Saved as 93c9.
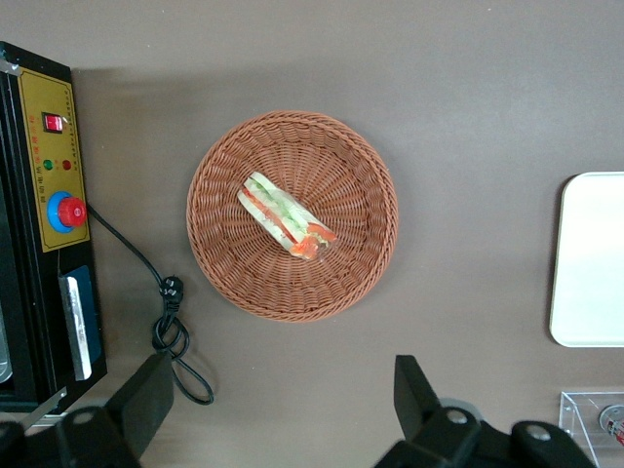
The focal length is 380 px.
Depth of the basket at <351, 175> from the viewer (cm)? 54.5 centimeters
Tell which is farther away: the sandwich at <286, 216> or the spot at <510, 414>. The spot at <510, 414>
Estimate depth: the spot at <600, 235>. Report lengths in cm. 54.8 centimeters
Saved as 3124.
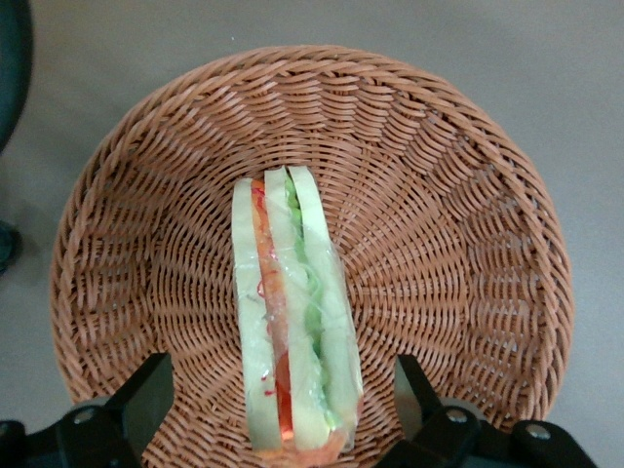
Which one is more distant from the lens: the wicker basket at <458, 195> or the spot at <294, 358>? The wicker basket at <458, 195>
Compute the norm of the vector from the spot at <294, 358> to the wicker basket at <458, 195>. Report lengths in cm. 14.4 centimeters
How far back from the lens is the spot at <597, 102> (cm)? 24.5 centimeters
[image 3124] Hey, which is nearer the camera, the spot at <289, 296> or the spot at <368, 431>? The spot at <289, 296>
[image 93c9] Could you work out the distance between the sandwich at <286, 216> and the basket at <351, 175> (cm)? 13.5 centimeters
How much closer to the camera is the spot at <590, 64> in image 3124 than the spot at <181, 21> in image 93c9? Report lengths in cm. 29.2 centimeters
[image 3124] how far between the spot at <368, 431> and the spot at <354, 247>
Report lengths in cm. 12.6 centimeters
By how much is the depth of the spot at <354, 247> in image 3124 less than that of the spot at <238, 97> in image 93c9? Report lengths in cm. 30.0 centimeters
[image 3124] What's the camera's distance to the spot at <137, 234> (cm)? 24.3 centimeters
